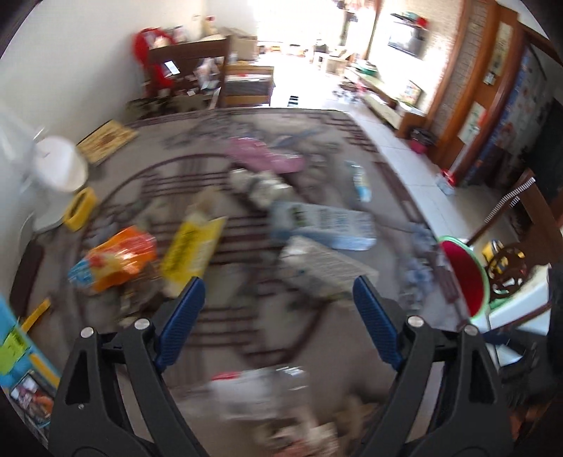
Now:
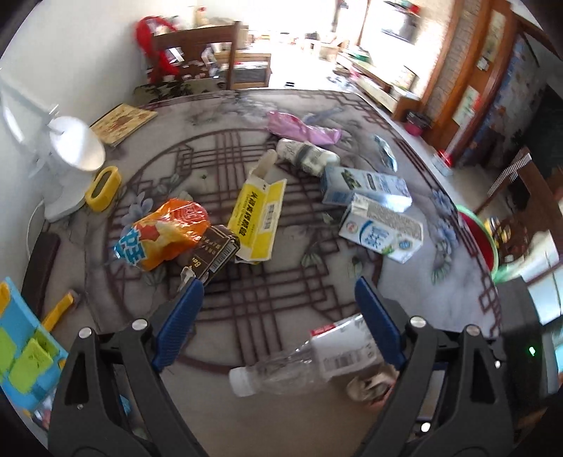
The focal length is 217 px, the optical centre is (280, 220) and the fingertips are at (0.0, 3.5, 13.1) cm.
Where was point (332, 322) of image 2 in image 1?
[246, 368]
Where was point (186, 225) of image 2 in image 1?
[129, 256]
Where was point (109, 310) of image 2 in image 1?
[74, 319]
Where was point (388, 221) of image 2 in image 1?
[330, 269]
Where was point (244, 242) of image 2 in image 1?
[174, 278]
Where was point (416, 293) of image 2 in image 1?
[360, 346]
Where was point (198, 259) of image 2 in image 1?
[135, 289]
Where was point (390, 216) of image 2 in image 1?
[333, 263]
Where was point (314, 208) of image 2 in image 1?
[258, 245]
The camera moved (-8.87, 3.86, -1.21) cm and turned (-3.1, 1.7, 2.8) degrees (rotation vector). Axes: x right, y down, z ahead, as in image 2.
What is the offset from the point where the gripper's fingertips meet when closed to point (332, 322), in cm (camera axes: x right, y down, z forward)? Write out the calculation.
Match in image 1: (246, 368)
Lens distortion: too large to triangulate
Estimated depth ≈ 22.6 cm
Right of the camera ≈ 6.0 cm
Down from the camera ≈ 11.8 cm
From the fingertips = (right, down, depth) − fingertips = (6.0, 11.8, 22.6) − (0.0, 3.5, 13.1) = (6.0, 8.3, 9.5) cm
Would the fingertips close on that exact spot? no
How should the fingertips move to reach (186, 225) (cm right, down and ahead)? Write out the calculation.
Match in image 1: (129, 256)
Lens distortion: too large to triangulate
Estimated depth ≈ 24.1 cm
Right of the camera ≈ -11.1 cm
Down from the camera ≈ 0.5 cm
From the fingertips = (right, down, depth) − fingertips = (-11.1, 0.5, 24.1) − (0.0, 3.5, 13.1) = (-11.1, -3.0, 11.0) cm
Would the fingertips close on that exact spot? no
